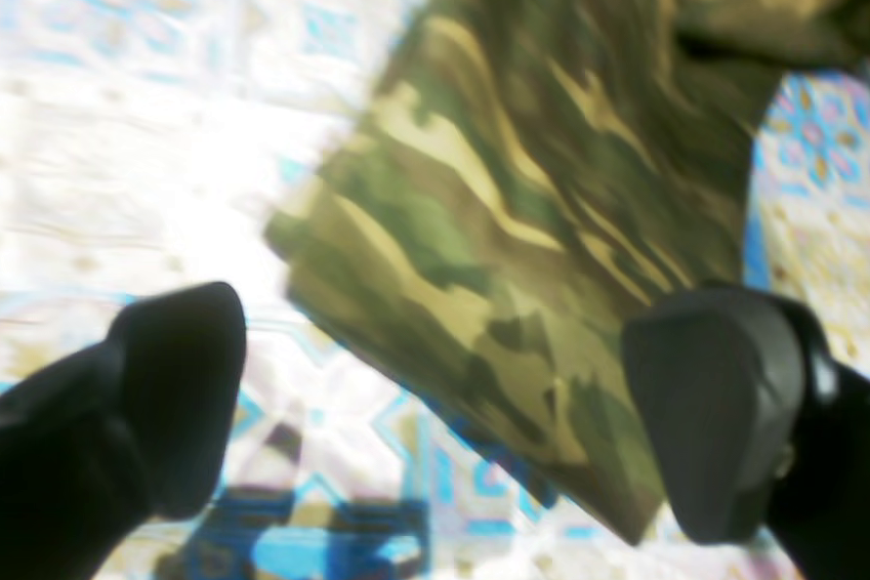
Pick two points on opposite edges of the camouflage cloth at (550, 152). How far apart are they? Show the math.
Physical size ≈ 20.5 cm
Opposite edges: (386, 70), (740, 248)
Size in the image = √((740 - 386)² + (248 - 70)²) = 396 px
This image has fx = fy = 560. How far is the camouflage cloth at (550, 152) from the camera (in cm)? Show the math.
Distance = focal length · physical size / size in the image = 560 · 20.5 / 396 = 29.0 cm
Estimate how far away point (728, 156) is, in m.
0.316
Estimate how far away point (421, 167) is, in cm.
25.3
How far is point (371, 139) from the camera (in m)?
0.252
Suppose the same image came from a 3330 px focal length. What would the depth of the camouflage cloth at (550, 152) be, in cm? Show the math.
Distance = focal length · physical size / size in the image = 3330 · 20.5 / 396 = 172.4 cm
